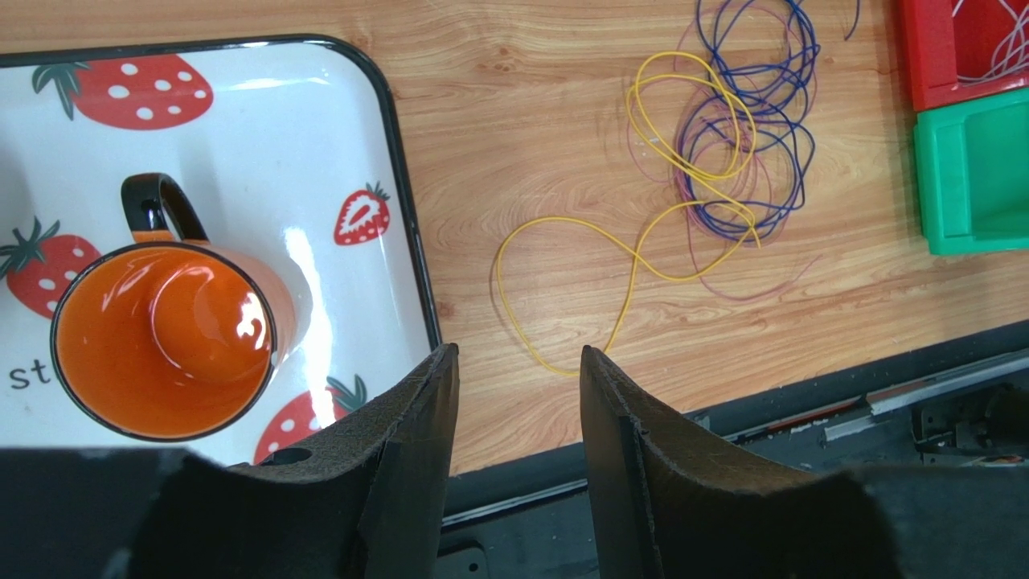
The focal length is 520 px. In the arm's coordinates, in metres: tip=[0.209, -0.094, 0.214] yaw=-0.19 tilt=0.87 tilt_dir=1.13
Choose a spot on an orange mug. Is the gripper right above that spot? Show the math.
Orange mug: at (173, 328)
Going straight down, the gripper lands at: (436, 312)
Gap right in the picture: about -0.150 m
Gap up in the picture: about -0.008 m
Picture right, in the arm's axes = (cos(yaw), sin(yaw)) = (cos(-0.19), sin(-0.19)) = (0.982, -0.189)
Picture up, in the arm's axes = (-sin(yaw), cos(yaw)) = (0.189, 0.982)
Move = gap right * picture right + gap up * picture up = -0.150 * (0.982, -0.189) + (-0.008) * (0.189, 0.982) = (-0.149, 0.020) m
New position = tip + move = (0.209, -0.094) + (-0.149, 0.020) = (0.060, -0.074) m
Length of the move = sqrt((-0.149)^2 + 0.020^2) = 0.150 m
Lined up (within 0.02 m)? 0.150 >= 0.02, so no
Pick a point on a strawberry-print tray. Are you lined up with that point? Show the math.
Strawberry-print tray: at (259, 117)
Going straight down, the gripper lands at: (436, 312)
Gap right in the picture: about -0.105 m
Gap up in the picture: about 0.116 m
Picture right, in the arm's axes = (cos(yaw), sin(yaw)) = (cos(-0.19), sin(-0.19)) = (0.982, -0.189)
Picture up, in the arm's axes = (-sin(yaw), cos(yaw)) = (0.189, 0.982)
Move = gap right * picture right + gap up * picture up = -0.105 * (0.982, -0.189) + 0.116 * (0.189, 0.982) = (-0.081, 0.134) m
New position = tip + move = (0.209, -0.094) + (-0.081, 0.134) = (0.128, 0.040) m
Length of the move = sqrt((-0.081)^2 + 0.134^2) = 0.157 m
Lined up (within 0.02 m)? 0.157 >= 0.02, so no
